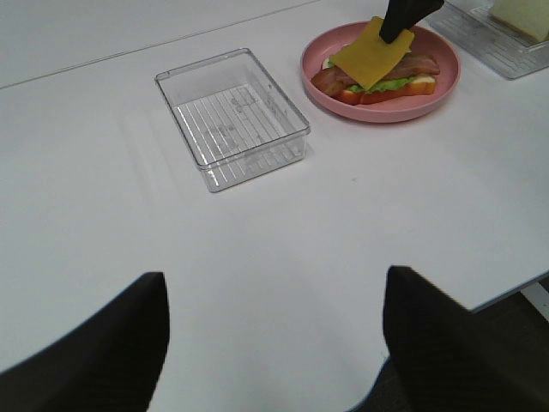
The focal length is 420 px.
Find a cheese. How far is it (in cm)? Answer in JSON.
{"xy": [369, 57], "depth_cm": 53.0}
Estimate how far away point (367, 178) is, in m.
0.476
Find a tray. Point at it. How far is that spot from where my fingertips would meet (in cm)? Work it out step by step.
Where the fingertips would meet: at (272, 298), depth ≈ 12.1 cm
Tray: at (243, 129), depth ≈ 54.3 cm
Forward = object depth - fingertip depth = 54.3 - 12.1 = 42.2 cm
Right of the fingertips ≈ -3.8 cm
Down from the fingertips ≈ -10.6 cm
Total distance = √(forward² + right² + down²) = √(42.2² + (-3.8)² + (-10.6)²) = 43.7 cm
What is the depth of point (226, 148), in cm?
52.3
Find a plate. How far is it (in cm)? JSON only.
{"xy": [407, 107], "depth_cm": 54.4}
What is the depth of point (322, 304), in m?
0.381
